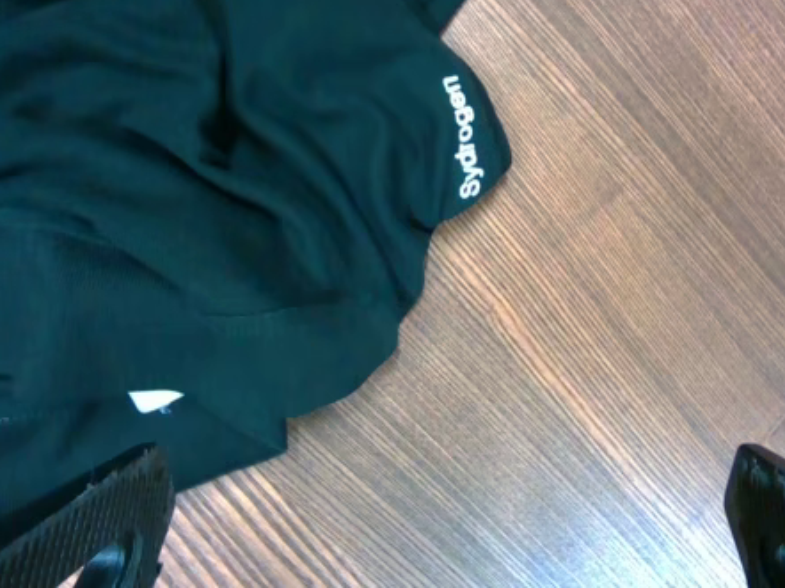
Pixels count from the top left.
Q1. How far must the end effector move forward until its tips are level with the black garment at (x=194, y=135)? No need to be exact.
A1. ~13 centimeters

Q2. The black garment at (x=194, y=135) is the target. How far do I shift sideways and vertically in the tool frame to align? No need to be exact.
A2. left: 9 centimeters and up: 3 centimeters

